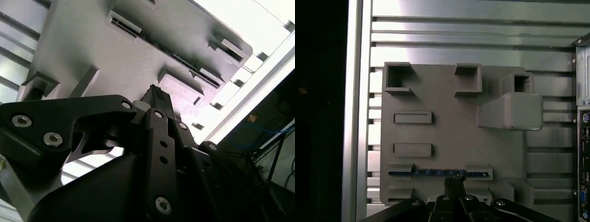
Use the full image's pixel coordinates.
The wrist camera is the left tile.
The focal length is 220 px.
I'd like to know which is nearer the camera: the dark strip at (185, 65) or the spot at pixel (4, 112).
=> It looks like the spot at pixel (4, 112) is nearer.
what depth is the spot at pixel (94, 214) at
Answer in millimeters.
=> About 60 mm.
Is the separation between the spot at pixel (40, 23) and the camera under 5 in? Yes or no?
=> No
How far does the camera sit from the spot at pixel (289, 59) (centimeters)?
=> Maybe 25.8 cm.
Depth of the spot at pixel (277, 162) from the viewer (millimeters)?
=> Somewhere near 1285 mm.
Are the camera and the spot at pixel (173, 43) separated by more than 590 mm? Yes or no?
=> No
